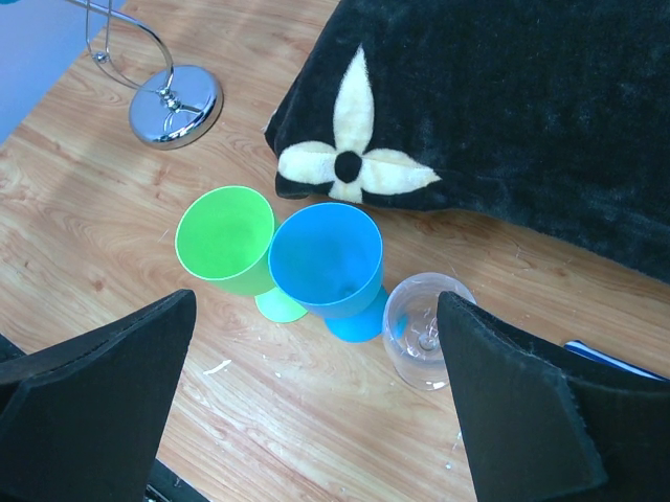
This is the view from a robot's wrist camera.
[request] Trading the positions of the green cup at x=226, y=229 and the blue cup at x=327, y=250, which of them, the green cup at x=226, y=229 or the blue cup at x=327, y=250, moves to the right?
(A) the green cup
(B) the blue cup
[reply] (A) the green cup
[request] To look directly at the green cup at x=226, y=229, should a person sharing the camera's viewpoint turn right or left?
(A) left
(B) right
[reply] (A) left
